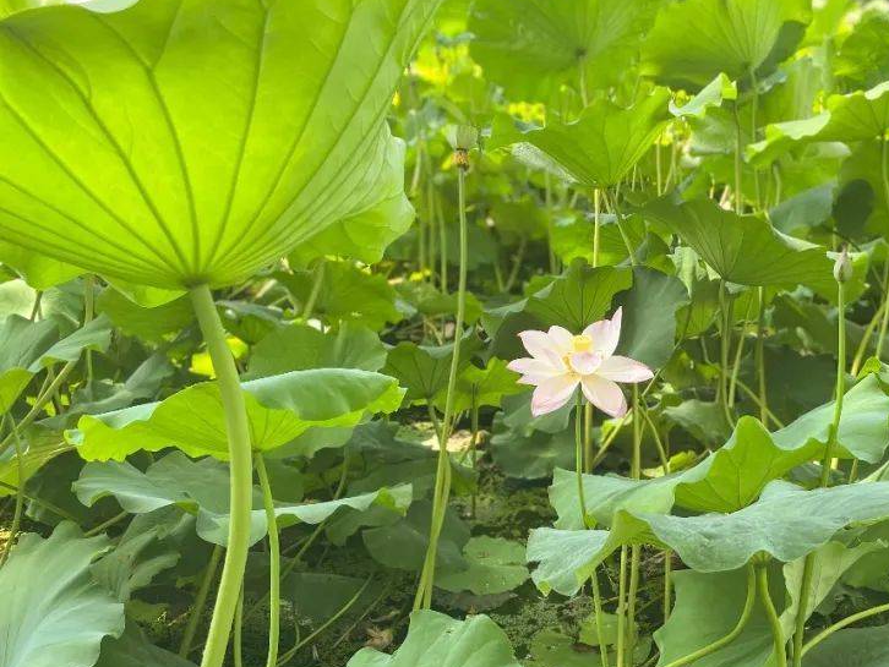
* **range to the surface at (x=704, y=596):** 89.1 in.
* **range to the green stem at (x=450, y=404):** 100.1 in.
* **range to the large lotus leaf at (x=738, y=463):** 82.1 in.
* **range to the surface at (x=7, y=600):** 88.3 in.
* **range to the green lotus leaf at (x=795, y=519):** 77.2 in.
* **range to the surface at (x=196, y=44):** 67.1 in.
